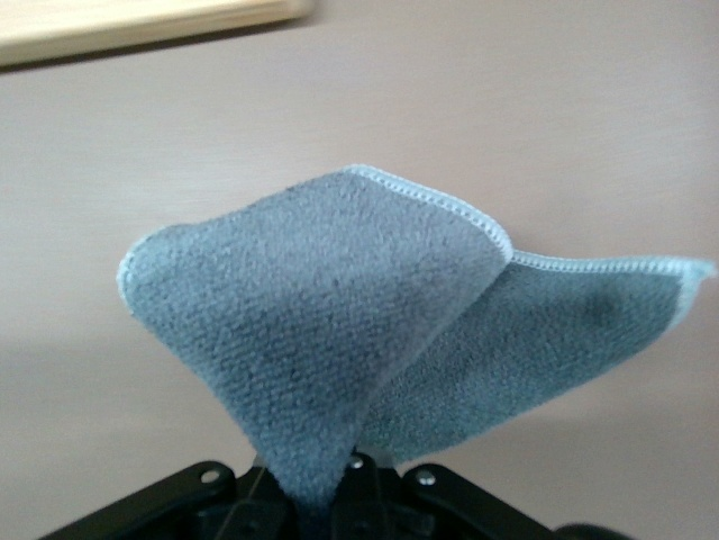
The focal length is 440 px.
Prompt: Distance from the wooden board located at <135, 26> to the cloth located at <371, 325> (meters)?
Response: approx 0.150 m

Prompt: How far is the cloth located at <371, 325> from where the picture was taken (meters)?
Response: That's 0.126 m.

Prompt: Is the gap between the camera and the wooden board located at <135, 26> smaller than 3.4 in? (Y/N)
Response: N

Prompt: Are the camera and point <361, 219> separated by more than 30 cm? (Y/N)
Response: N

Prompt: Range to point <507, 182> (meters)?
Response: I'd say 0.174 m.

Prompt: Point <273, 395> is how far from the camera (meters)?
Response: It's 0.116 m away.

